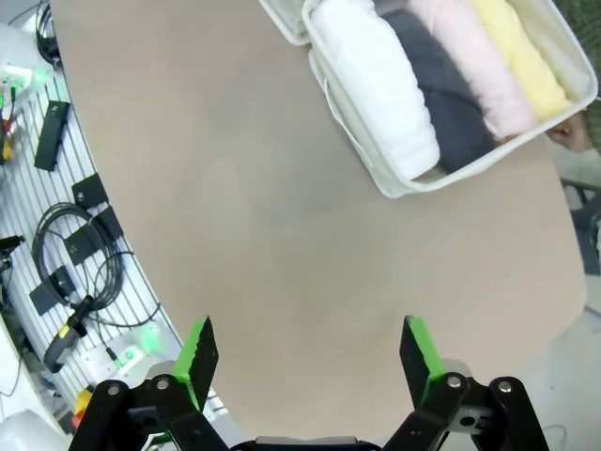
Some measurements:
So how far away from us is the point at (x=274, y=368) in this picture?
Depth: 44.9 cm.
What's the z-distance of the point at (x=287, y=281) from the camera?
Estimated at 43.2 cm.
Is the point at (x=560, y=162) set back farther from the camera than the point at (x=28, y=147)? True or false?
True.
What is the direct line distance between the point at (x=28, y=147) and the point at (x=188, y=77)?
Estimated: 49.5 cm.
